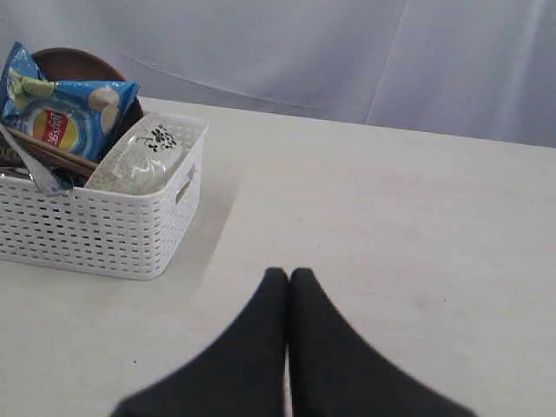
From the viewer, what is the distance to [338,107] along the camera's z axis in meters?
1.02

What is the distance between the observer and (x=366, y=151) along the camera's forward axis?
59.1 centimetres

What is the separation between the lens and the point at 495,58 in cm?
90.4

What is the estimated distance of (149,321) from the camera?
0.32 meters

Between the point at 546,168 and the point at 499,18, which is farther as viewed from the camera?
the point at 499,18

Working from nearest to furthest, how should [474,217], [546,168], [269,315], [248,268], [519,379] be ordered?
[269,315] < [519,379] < [248,268] < [474,217] < [546,168]

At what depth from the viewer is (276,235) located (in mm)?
423

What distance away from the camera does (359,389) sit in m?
0.06

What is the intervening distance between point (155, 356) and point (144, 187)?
0.12m

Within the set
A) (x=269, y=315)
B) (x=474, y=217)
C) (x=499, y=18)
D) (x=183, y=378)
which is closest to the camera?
(x=183, y=378)

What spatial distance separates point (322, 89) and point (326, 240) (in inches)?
25.56

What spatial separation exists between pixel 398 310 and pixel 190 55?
78.9 centimetres

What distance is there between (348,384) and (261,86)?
3.219 feet

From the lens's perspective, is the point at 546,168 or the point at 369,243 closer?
the point at 369,243

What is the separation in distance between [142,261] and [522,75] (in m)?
0.90

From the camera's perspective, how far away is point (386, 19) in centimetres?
91.2

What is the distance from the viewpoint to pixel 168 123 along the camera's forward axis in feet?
1.33

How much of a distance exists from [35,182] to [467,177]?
484 mm

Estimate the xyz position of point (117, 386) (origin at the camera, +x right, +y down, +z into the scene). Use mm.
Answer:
(-103, 126, 279)

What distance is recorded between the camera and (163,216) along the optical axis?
338 millimetres

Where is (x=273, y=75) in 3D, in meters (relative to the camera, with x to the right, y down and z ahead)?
(-0.009, -0.267, 0.988)

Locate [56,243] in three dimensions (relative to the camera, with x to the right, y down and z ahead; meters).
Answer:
(-0.177, 0.042, 0.347)

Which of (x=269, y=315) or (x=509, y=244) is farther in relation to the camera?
(x=509, y=244)
